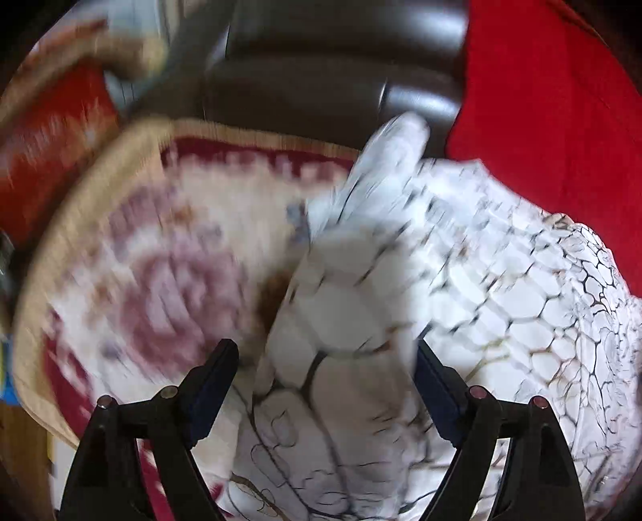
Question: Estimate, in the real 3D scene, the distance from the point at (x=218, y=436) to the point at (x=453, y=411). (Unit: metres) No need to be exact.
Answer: About 0.13 metres, straight-line.

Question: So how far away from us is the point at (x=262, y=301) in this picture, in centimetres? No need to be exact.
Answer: Estimated at 18 centimetres.

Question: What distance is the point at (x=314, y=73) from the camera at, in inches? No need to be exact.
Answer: 13 inches, roughly.

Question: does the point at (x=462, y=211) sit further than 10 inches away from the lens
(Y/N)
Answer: N

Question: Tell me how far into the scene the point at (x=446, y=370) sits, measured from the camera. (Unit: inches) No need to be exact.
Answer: Depth: 3 inches.

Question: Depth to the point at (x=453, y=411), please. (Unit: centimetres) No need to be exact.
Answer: Looks like 6 centimetres.

